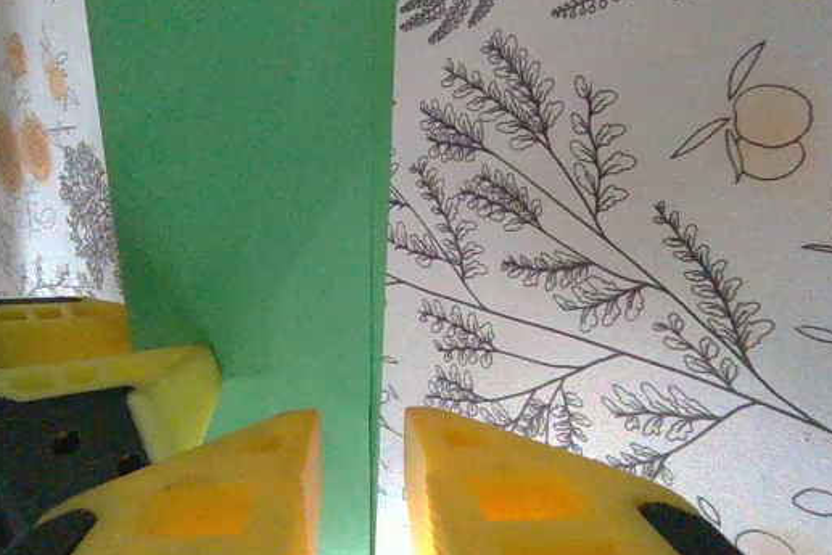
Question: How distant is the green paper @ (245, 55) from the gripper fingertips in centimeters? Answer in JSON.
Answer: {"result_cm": 9.0}

